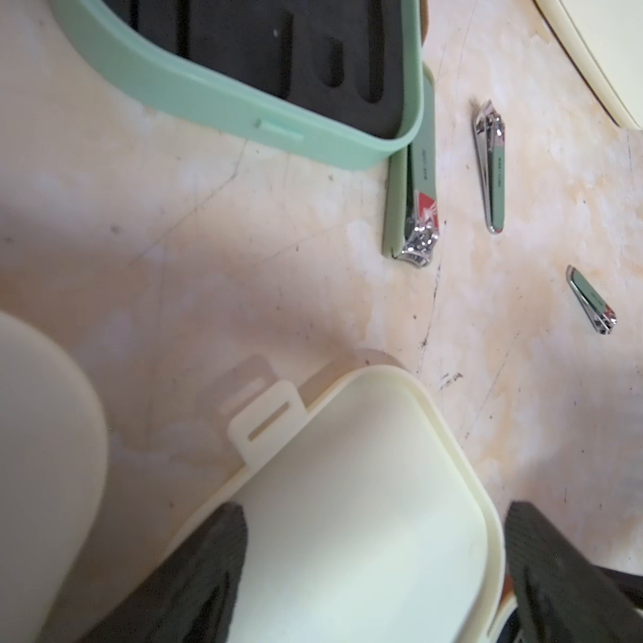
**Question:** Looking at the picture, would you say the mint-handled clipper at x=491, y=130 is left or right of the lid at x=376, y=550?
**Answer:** Right

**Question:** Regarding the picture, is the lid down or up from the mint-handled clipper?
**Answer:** Down

